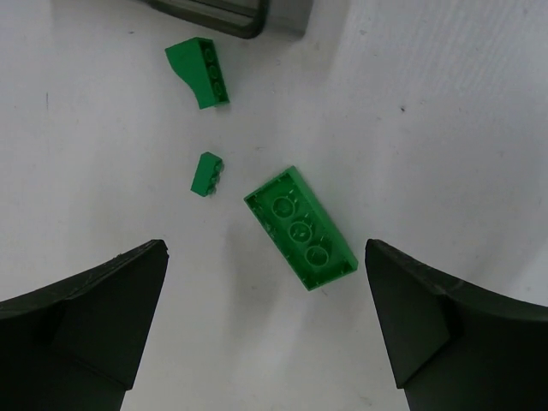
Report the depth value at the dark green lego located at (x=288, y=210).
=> 18.0 centimeters.
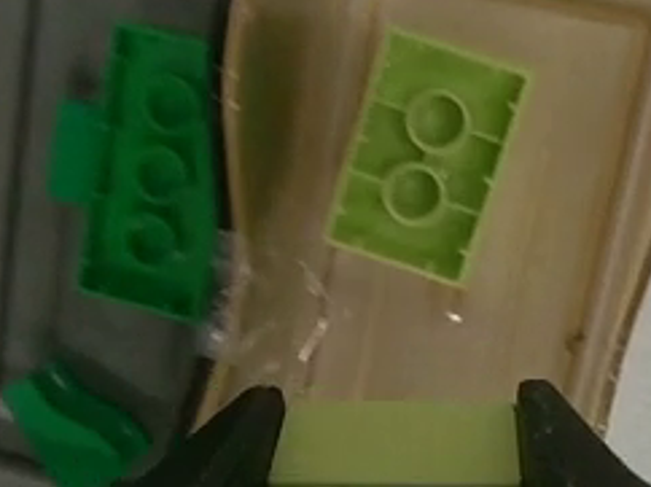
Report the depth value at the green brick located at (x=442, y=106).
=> 22.0 centimeters.
